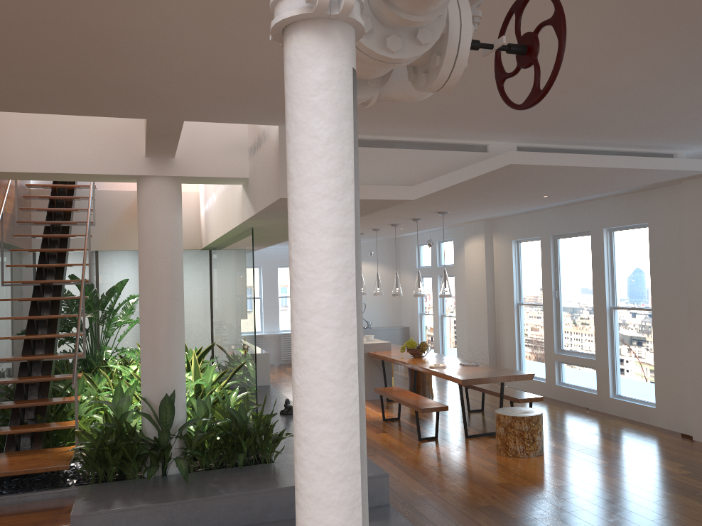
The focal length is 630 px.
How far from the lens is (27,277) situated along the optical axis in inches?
324

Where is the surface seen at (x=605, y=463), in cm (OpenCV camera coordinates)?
(235, 186, 582)

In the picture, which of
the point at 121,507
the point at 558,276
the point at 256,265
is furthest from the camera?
the point at 256,265

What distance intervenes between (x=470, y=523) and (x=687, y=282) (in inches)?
149

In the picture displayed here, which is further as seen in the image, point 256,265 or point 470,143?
point 256,265

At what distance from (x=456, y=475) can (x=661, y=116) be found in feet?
11.2

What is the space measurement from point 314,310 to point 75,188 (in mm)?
7603

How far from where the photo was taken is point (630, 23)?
7.93 ft

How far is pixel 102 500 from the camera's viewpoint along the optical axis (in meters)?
4.09

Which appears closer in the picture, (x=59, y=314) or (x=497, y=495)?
(x=497, y=495)

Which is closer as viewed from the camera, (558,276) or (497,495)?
(497,495)

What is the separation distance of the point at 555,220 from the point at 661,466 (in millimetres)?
4006

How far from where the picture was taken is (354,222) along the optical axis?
0.95m

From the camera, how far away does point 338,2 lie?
86 centimetres

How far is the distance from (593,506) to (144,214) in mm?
4026

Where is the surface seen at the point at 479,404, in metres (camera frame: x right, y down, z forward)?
(1.77, 1.96, 8.70)

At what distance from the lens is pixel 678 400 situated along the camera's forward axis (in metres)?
6.89

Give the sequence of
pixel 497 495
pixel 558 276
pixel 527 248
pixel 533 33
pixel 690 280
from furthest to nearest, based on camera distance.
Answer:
pixel 527 248 → pixel 558 276 → pixel 690 280 → pixel 497 495 → pixel 533 33

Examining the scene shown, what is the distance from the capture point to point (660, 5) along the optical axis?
7.44 feet

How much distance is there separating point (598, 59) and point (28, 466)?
433 centimetres

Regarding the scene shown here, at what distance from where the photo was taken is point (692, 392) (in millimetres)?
6572

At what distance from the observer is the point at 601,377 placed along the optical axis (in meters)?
8.05

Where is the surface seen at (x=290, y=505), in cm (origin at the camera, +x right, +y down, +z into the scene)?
(-41, 164, 427)
